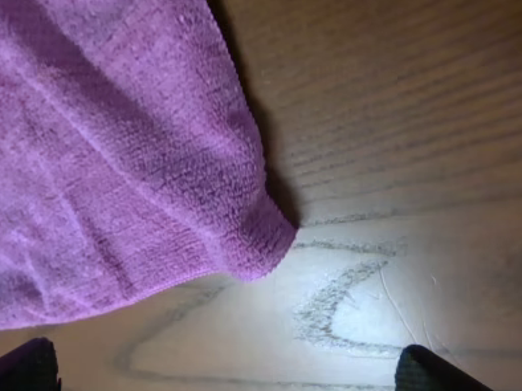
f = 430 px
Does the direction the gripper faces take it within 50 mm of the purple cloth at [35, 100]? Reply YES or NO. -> NO
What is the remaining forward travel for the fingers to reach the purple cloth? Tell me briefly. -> 160 mm forward.
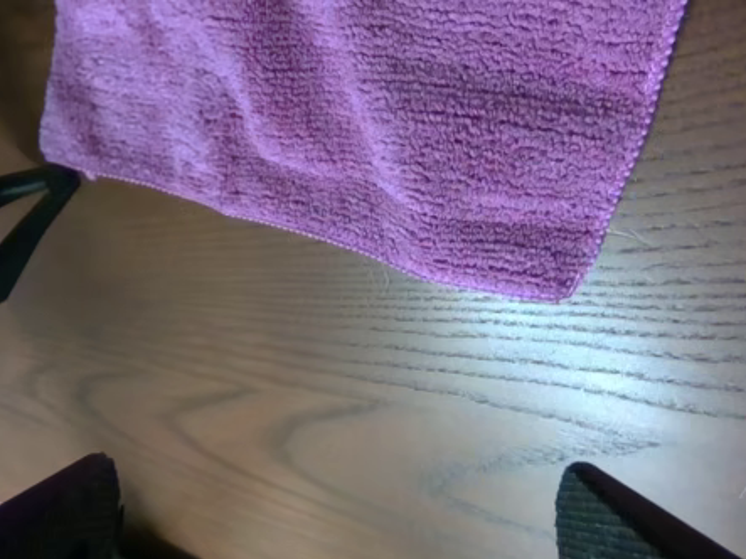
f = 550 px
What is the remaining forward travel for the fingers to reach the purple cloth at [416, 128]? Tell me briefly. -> 103 mm forward.
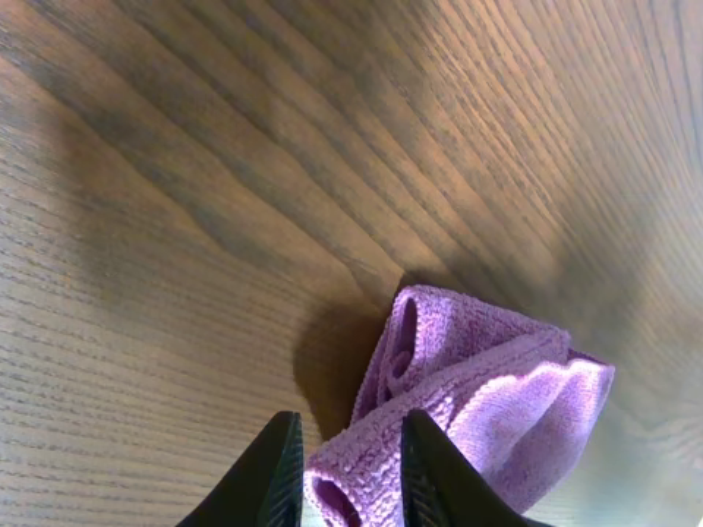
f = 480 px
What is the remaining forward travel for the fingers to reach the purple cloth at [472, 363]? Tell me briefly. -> 73 mm forward.
